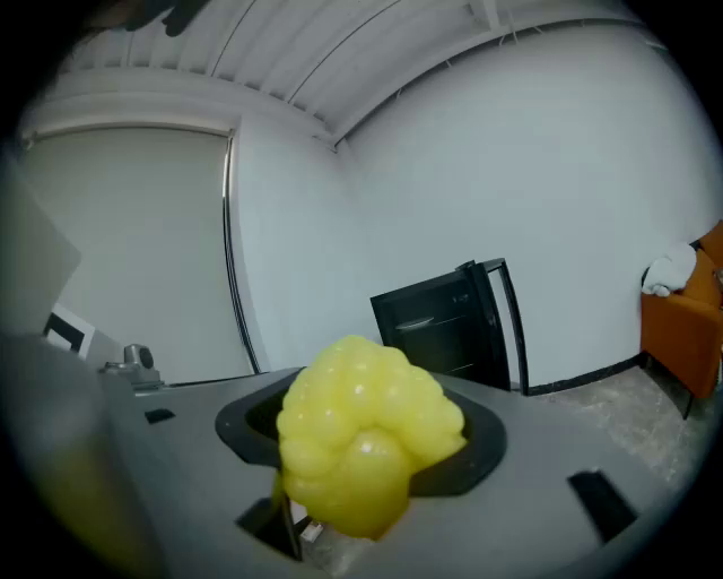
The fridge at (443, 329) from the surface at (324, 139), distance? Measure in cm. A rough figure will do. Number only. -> 204
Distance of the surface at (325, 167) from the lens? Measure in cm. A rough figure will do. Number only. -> 134
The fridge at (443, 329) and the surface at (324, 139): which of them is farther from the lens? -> surface at (324, 139)
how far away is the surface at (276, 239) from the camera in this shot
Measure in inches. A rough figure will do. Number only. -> 32
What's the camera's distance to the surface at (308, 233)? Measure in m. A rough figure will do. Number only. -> 1.00
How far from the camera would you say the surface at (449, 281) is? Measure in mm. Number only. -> 558
